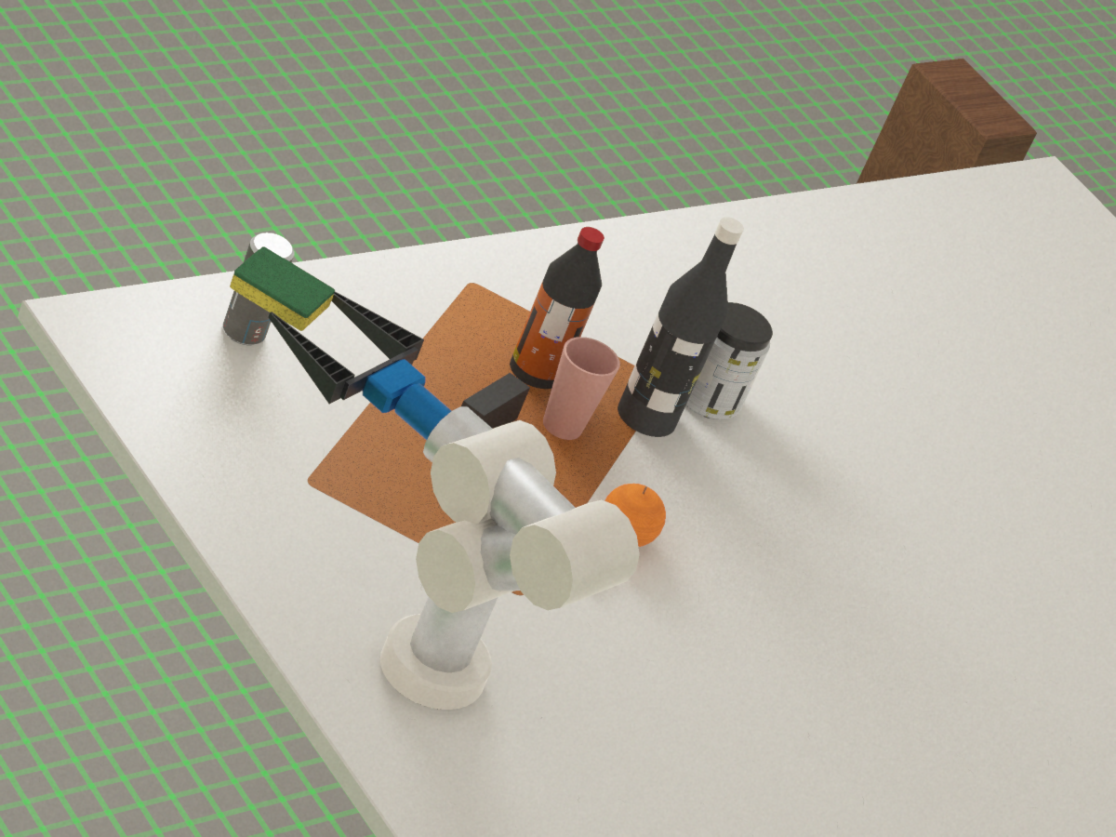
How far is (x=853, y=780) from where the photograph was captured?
362.8cm

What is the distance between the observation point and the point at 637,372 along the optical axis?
395.9 cm

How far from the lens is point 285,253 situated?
12.470 feet

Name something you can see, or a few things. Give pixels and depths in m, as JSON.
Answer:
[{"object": "jar", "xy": [732, 364], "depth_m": 3.993}, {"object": "cup", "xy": [578, 386], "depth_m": 3.868}]

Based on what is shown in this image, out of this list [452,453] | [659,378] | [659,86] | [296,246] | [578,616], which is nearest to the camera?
[452,453]

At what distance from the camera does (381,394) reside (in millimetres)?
3470

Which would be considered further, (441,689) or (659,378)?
(659,378)

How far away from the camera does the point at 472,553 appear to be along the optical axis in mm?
3380

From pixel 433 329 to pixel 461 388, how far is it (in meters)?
0.108

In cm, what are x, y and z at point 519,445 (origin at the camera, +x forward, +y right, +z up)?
(342.4, -4.0, -2.9)

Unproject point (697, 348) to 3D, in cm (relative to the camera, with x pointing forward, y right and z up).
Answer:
(390.5, 16.5, 8.4)

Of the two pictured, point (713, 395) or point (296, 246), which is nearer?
point (713, 395)

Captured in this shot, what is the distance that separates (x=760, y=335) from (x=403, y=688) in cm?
76.0

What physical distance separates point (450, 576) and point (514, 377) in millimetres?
547

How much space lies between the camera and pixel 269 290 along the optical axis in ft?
11.578

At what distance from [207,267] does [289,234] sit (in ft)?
0.629

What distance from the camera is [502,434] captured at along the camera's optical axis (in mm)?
3430

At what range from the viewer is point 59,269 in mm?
5114
